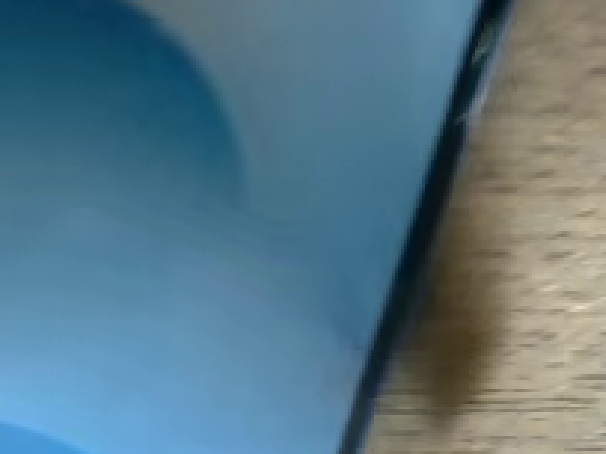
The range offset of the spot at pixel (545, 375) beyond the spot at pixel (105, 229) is 0.8 inches.
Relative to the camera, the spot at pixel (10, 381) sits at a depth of 3.8 inches.
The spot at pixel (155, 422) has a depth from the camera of 4.1 inches.
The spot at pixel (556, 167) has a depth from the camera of 3.7 inches.
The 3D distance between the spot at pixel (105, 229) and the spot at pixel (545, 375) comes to 2.0 inches.
